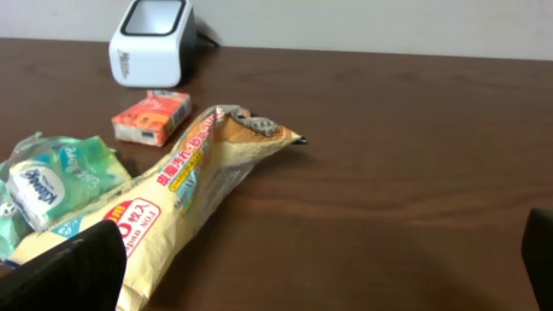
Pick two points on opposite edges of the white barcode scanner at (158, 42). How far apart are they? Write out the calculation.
Actual size ~ 10.3 cm
Opposite edges: (110, 42), (194, 42)
Apparent size = 194 - 110 = 84 px
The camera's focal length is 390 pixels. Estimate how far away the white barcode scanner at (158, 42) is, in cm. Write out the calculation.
Depth = focal length * actual size / apparent size = 390 * 10.3 / 84 = 47.8 cm
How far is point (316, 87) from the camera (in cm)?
50.8
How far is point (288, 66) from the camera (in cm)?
56.0
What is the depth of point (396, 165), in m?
0.376
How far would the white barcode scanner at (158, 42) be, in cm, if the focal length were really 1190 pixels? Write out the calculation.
Depth = focal length * actual size / apparent size = 1190 * 10.3 / 84 = 145.9 cm
